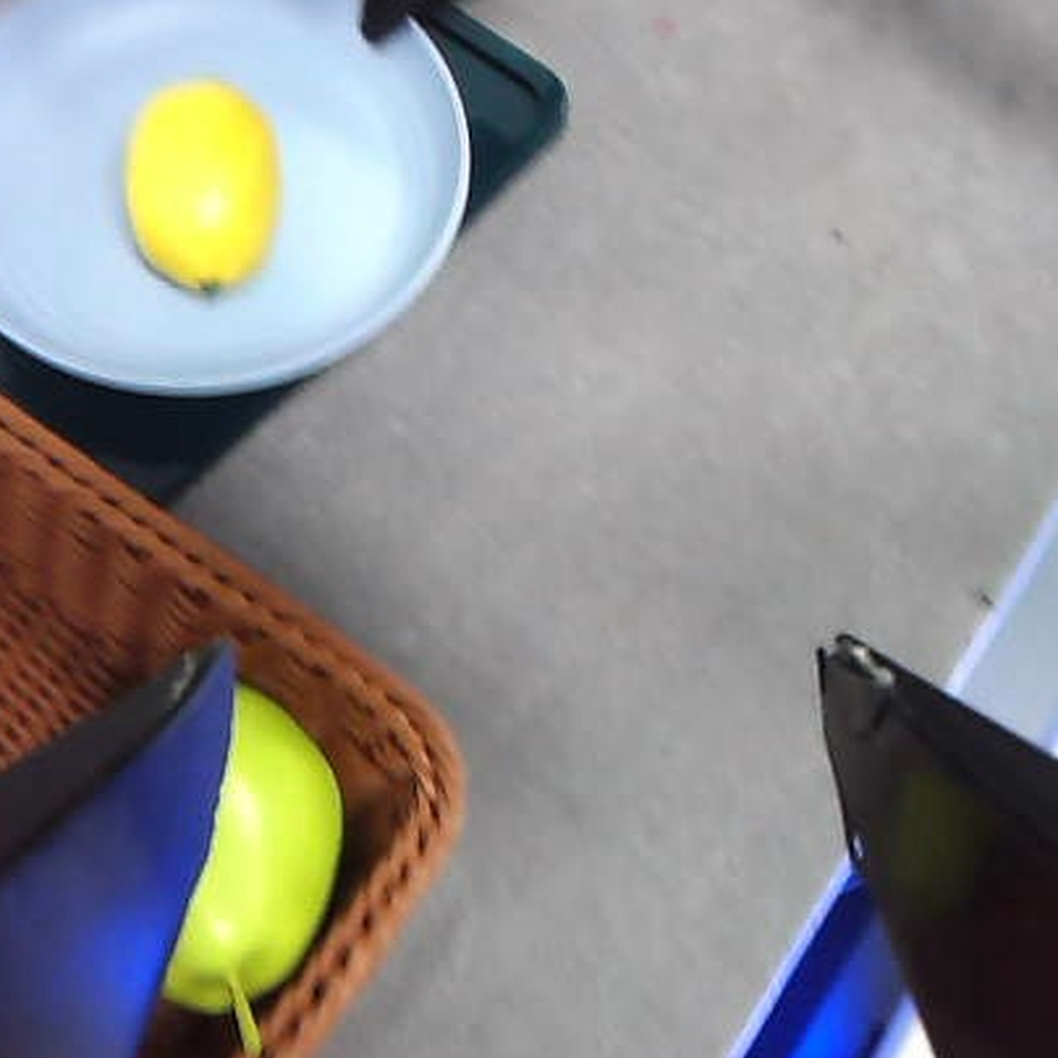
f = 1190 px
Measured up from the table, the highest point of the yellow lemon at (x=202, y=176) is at 5 cm.
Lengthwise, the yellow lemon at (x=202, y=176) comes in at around 8 cm.
